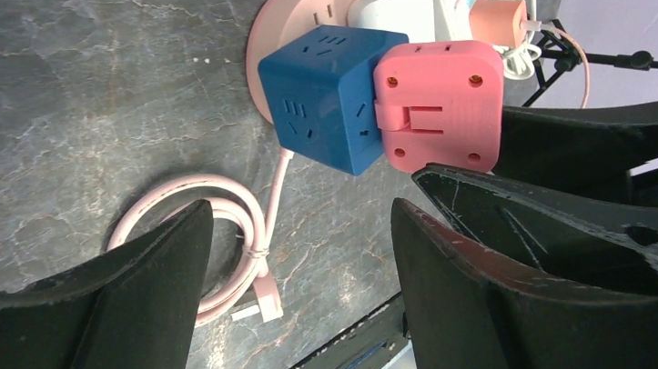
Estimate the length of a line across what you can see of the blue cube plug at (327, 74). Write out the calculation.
Actual size ≈ 7.5 cm
Endpoints: (309, 157), (339, 27)
Size in pixels = √((339 - 309)² + (157 - 27)²) = 133 px
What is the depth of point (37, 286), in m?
0.074
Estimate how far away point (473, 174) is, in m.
0.163
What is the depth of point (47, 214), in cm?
18.7
